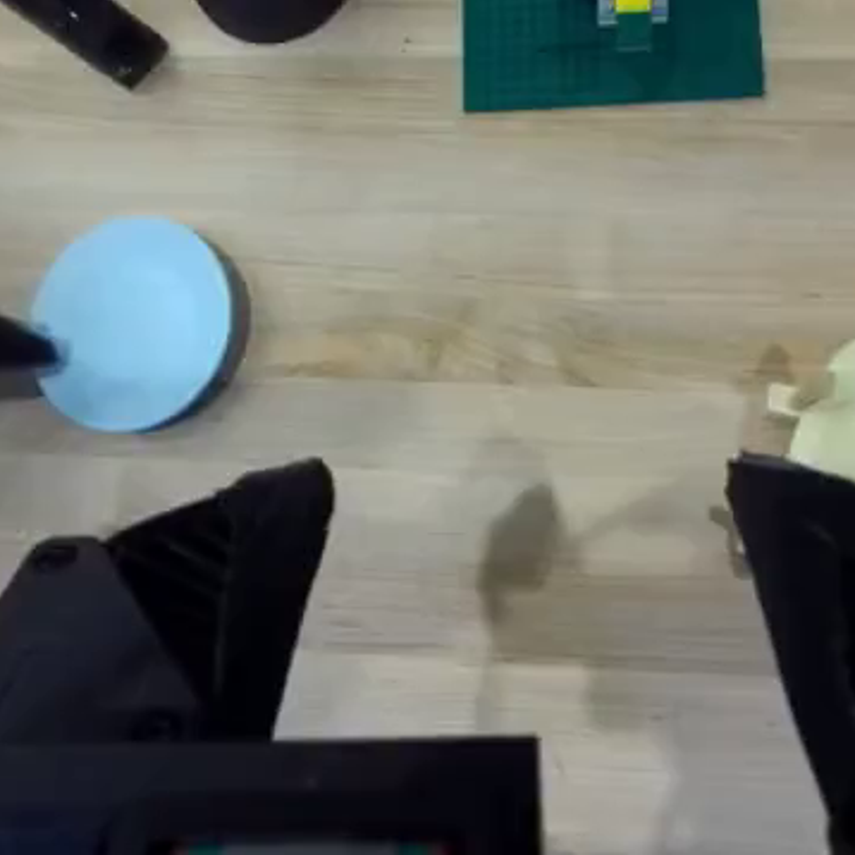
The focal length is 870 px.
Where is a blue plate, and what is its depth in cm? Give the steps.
Position in the image: (134, 294)
Endpoints: (132, 218), (132, 431)
Span in pixels = 431 − 218 = 213 px
Actual span ≈ 11.6 cm
Depth = focal length × actual span ÷ span in pixels = 870 × 11.6 ÷ 213 = 47.4 cm
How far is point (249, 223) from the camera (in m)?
0.471
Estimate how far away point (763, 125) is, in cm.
46.0
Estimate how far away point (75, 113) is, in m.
0.490
